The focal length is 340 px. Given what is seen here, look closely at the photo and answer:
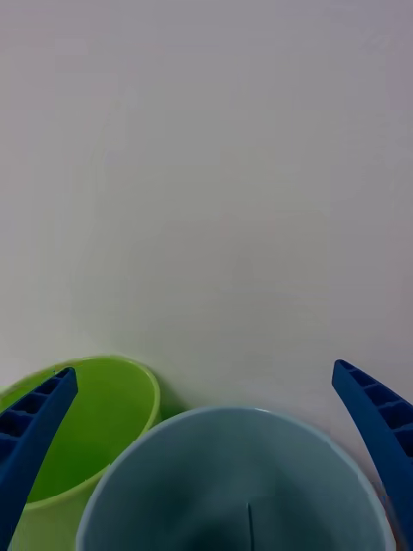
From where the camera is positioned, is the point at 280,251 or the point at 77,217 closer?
the point at 280,251

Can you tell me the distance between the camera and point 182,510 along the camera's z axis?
26.0 cm

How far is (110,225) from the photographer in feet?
0.915

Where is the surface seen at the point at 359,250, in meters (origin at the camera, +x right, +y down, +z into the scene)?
(0.087, -0.015, 0.187)

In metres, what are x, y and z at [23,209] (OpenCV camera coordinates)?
(-0.177, -0.068, 0.332)

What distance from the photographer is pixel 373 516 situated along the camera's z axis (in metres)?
0.175

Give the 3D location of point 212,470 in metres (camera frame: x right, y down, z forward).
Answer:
(0.008, 0.152, 0.266)

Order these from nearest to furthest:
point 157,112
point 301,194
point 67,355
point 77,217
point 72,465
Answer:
point 301,194 → point 157,112 → point 77,217 → point 72,465 → point 67,355

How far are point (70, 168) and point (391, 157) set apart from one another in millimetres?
234

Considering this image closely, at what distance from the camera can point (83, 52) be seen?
9.15 inches

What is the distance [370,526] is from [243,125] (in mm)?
231

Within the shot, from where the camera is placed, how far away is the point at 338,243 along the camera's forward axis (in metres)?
0.191

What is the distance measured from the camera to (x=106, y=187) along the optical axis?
0.266 m

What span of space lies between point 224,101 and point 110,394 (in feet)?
0.985

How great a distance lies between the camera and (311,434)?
0.741 ft

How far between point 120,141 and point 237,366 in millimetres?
189

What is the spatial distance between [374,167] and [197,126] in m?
0.106

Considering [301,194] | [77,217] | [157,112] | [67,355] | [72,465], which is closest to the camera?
[301,194]

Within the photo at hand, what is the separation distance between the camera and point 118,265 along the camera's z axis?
11.53 inches

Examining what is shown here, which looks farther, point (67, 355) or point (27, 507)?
point (67, 355)

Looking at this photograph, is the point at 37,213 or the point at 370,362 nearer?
the point at 370,362

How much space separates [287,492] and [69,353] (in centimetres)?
27.5

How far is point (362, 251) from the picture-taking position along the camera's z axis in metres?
0.186
